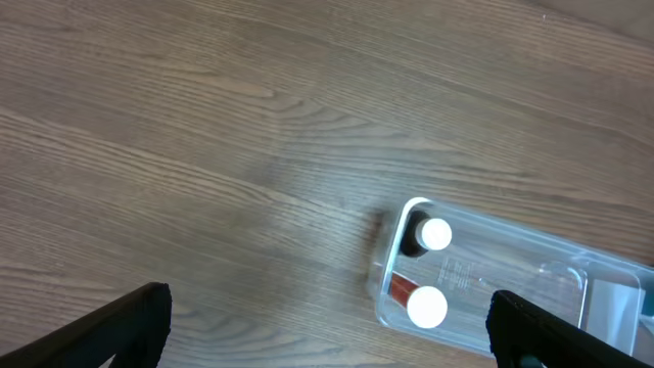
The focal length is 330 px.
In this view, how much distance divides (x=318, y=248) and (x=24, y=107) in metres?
0.390

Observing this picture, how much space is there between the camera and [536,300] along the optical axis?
0.439 m

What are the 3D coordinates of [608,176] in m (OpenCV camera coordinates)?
(0.404, -0.013, 0.474)

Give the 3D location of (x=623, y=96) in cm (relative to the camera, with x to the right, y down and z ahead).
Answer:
(44.2, -13.3, 49.2)

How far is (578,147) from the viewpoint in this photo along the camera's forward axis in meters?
0.474

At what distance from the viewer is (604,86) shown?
0.491m

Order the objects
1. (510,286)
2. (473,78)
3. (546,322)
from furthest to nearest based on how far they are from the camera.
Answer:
(473,78)
(510,286)
(546,322)

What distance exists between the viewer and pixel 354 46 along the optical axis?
45.0 cm

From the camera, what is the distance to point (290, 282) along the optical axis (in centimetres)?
40.3

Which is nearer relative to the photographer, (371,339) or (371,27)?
(371,339)

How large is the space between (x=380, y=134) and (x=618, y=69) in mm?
390

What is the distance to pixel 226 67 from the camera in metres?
0.426

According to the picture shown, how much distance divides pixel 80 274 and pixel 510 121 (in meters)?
0.582

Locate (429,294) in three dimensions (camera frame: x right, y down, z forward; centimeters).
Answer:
(8.5, 9.3, 27.9)

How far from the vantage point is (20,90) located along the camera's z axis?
393 mm

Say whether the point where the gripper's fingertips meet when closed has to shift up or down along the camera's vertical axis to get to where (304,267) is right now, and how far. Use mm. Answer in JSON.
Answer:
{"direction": "down", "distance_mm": 67}

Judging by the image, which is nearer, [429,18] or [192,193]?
[192,193]

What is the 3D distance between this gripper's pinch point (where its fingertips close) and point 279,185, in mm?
328

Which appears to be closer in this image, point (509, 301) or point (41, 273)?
point (509, 301)

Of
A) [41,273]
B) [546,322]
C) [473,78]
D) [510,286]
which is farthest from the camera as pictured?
[473,78]

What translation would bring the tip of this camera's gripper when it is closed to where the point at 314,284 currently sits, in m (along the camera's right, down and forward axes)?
(-0.017, 0.088, 0.311)

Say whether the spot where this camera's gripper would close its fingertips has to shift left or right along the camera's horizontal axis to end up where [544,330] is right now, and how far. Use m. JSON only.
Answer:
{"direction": "right", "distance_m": 0.048}

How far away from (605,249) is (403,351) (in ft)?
1.052

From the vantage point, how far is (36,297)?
369 mm

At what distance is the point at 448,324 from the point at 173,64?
0.480 m

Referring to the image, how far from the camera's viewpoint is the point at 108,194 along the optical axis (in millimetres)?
390

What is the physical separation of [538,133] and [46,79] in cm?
64.6
